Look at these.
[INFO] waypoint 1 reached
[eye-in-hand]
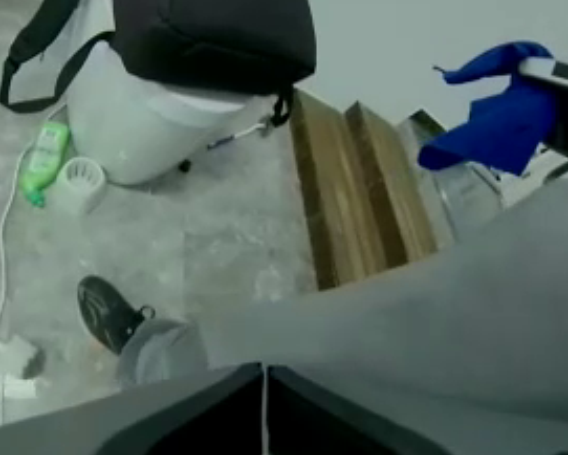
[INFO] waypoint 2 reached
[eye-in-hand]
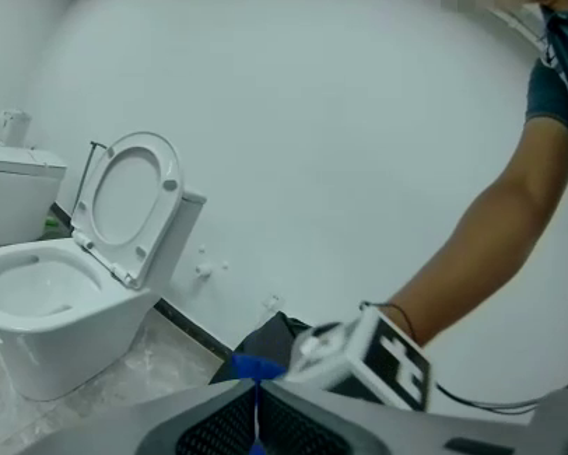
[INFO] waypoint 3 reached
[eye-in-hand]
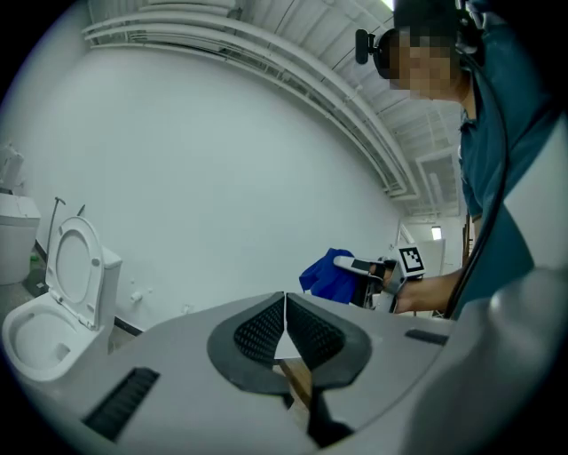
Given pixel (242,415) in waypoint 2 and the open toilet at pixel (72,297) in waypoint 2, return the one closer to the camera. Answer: pixel (242,415) in waypoint 2
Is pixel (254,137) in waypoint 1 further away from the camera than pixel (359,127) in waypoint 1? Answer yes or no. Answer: No.
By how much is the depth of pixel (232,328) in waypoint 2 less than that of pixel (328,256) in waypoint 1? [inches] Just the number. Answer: 8.8
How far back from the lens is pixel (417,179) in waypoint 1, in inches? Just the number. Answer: 68.3
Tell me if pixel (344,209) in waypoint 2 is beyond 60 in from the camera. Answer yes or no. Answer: No.
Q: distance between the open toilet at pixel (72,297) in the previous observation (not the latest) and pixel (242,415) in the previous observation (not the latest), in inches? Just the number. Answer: 30.8
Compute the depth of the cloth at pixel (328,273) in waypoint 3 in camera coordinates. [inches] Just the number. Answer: 10.5
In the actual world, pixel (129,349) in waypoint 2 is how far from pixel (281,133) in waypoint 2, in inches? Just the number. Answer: 46.2
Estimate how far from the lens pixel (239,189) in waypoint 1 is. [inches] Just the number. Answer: 42.4
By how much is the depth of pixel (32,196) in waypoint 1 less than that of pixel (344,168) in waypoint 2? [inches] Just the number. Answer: 11.9
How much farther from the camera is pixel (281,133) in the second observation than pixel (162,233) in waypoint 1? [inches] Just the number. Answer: 5.3
